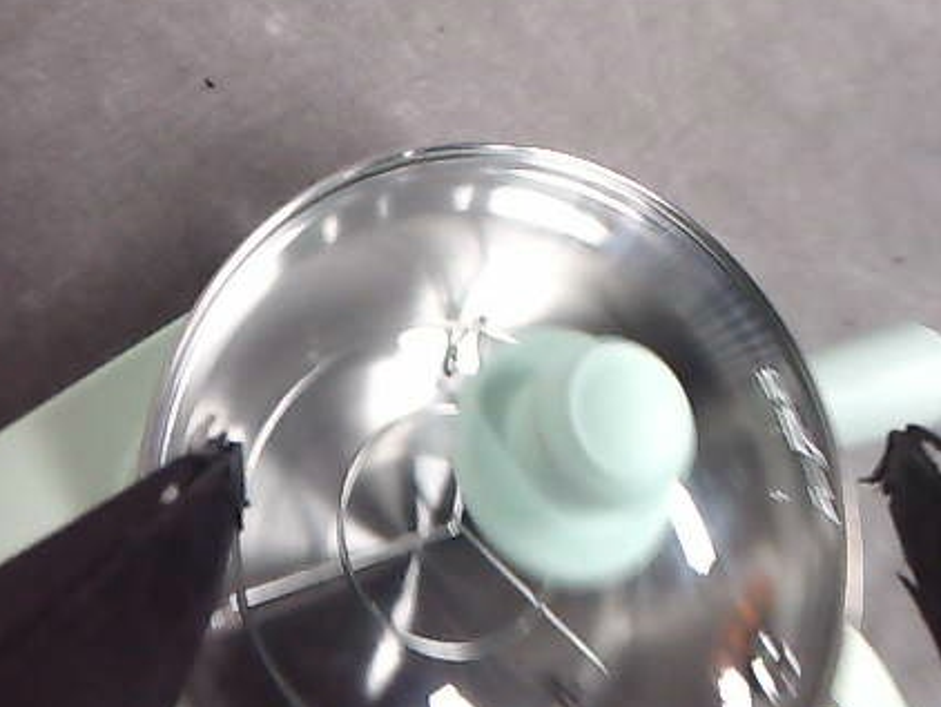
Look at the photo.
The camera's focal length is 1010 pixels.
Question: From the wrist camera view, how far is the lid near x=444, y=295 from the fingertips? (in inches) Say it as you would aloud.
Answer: five inches

